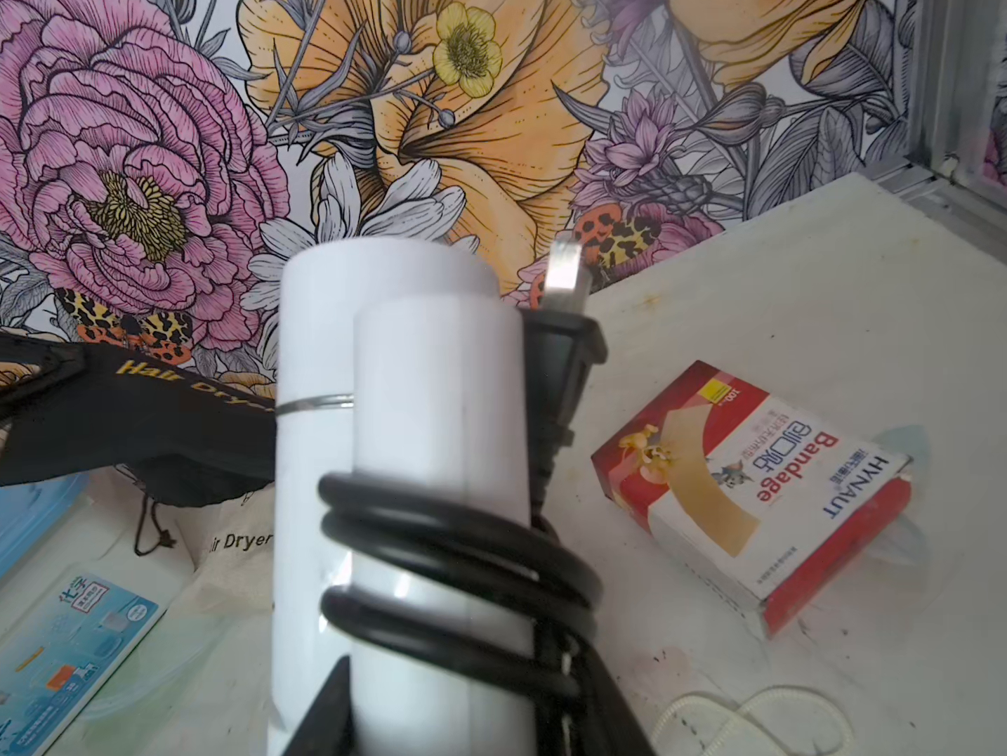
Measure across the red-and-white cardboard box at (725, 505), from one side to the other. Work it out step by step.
True size ≈ 11.0 cm
Opposite edges: (677, 558), (810, 414)
Size in the image = sqrt((810 - 677)^2 + (558 - 414)^2) = 196 px
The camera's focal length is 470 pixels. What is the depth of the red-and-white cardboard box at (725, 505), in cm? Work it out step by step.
Depth = focal length * true size / size in the image = 470 * 11.0 / 196 = 26.4 cm
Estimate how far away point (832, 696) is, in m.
0.23
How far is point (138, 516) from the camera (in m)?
0.54
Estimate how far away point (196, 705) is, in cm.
43.2
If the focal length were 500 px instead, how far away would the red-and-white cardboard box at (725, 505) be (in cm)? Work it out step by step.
Depth = focal length * true size / size in the image = 500 * 11.0 / 196 = 28.1 cm
